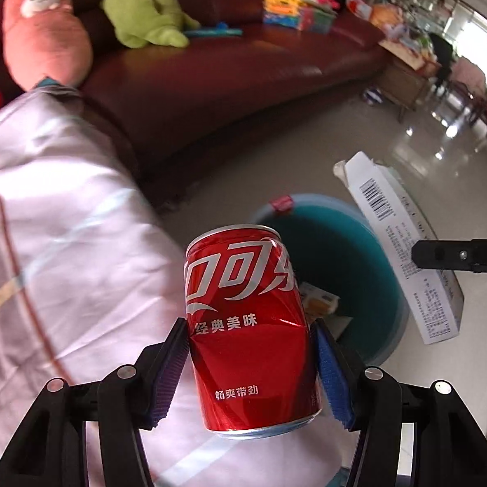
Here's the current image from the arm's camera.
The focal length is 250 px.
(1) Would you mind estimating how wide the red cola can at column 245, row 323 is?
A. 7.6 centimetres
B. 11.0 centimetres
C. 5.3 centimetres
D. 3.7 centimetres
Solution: C
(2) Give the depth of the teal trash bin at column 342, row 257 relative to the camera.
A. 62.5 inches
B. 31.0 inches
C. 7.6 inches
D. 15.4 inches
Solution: D
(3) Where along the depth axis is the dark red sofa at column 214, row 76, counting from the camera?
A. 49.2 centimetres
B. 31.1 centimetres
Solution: A
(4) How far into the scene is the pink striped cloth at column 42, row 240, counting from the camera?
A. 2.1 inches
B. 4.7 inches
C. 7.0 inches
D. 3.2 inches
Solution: C
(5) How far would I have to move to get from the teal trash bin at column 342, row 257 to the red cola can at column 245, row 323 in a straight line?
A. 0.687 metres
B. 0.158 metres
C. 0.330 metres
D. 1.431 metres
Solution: C
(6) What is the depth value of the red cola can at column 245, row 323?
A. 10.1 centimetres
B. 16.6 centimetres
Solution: A
